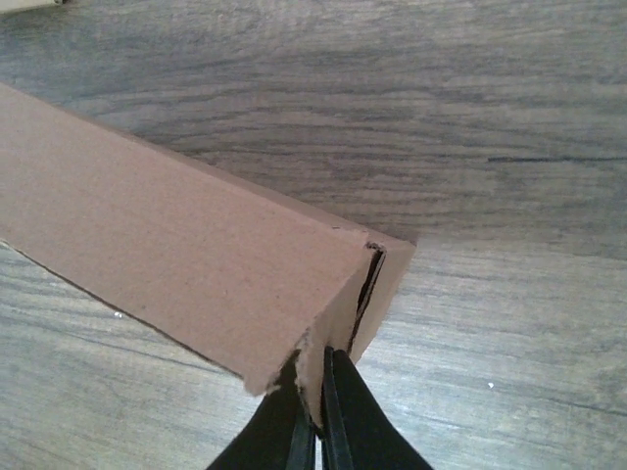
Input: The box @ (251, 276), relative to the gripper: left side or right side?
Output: Left, that's it.
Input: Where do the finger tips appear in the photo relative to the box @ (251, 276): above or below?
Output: The finger tips appear below the box @ (251, 276) in the photo.
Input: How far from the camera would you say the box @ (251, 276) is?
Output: Close to 8.9cm.
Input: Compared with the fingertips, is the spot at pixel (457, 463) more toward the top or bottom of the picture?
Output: The spot at pixel (457, 463) is closer to the bottom edge than the fingertips.
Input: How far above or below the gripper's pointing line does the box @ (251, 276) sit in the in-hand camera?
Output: You need 2.5cm up.
